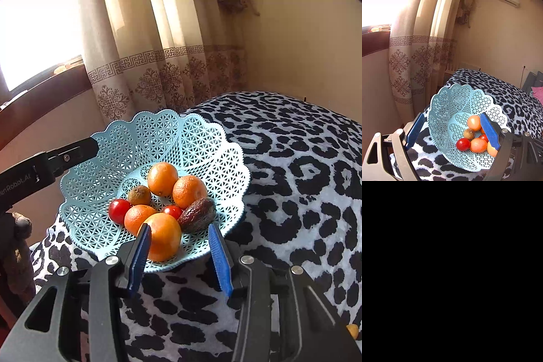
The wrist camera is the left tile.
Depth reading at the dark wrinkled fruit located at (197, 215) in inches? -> Approximately 5.8 in
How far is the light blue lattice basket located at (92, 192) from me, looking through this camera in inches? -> Approximately 8.1 in
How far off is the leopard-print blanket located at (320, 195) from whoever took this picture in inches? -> Approximately 6.7 in
